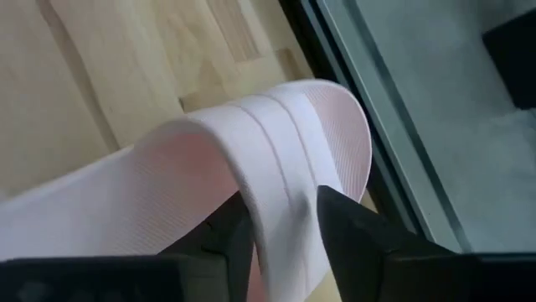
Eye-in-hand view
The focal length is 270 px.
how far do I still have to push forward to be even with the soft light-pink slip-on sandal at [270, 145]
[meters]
About 0.006 m.
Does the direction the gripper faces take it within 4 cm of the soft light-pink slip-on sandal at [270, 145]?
Yep.
